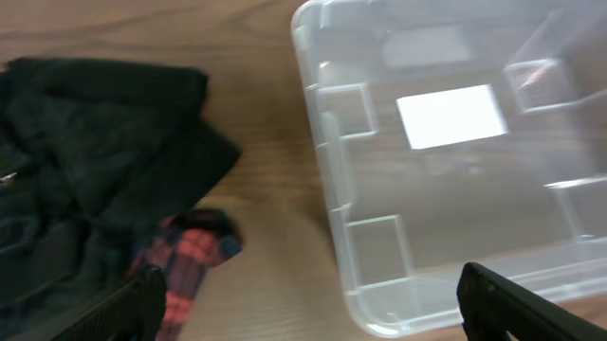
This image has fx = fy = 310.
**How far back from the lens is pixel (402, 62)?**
0.407 meters

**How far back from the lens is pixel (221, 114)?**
0.385 meters

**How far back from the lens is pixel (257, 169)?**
0.366 meters

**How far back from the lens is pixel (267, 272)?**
0.333 meters

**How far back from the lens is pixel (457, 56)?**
0.415 meters

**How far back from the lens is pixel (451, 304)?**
0.325 meters

